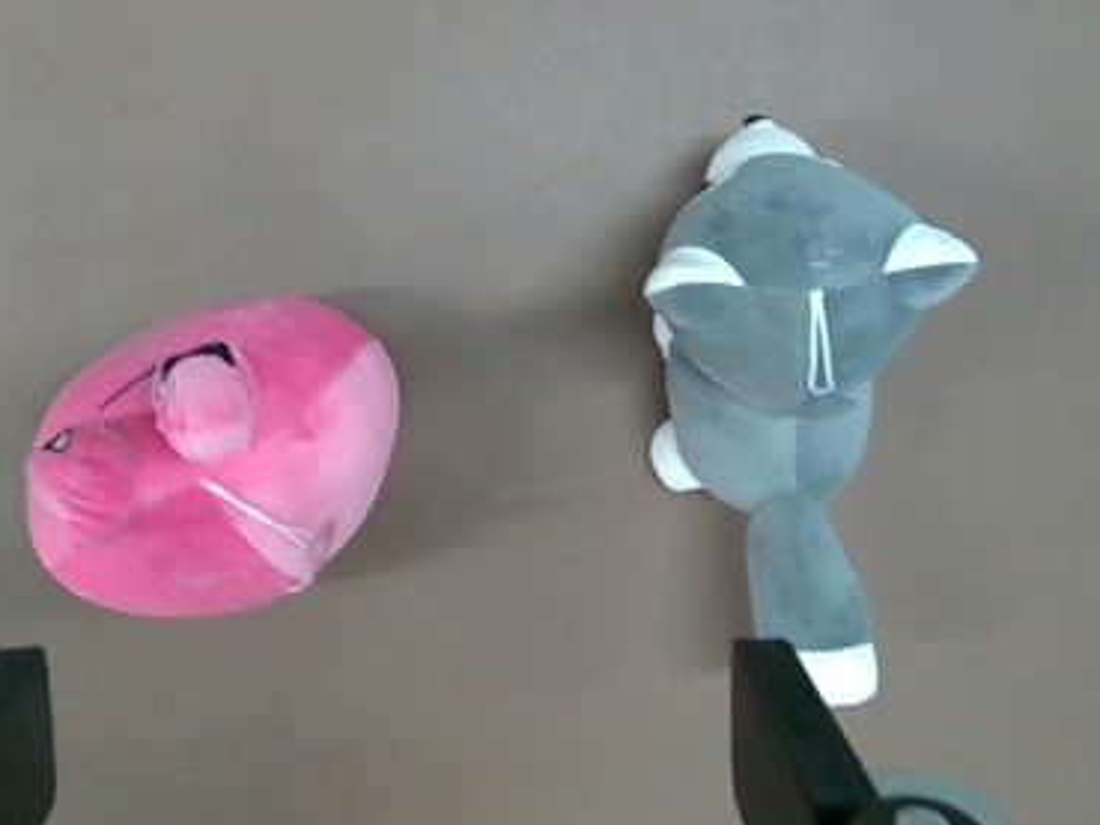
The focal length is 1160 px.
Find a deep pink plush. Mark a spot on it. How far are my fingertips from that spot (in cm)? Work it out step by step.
Where the fingertips would meet: at (393, 662), depth ~ 16.4 cm
Deep pink plush: at (219, 454), depth ~ 47.0 cm
Forward = object depth - fingertip depth = 47.0 - 16.4 = 30.6 cm
Right of the fingertips ~ -9.1 cm
Down from the fingertips ~ 2.6 cm
Distance = sqrt(forward**2 + right**2 + down**2) = sqrt(30.6**2 + (-9.1)**2 + 2.6**2) = 32.0 cm
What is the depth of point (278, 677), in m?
0.650
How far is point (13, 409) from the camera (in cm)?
64.9
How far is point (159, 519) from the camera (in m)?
0.504
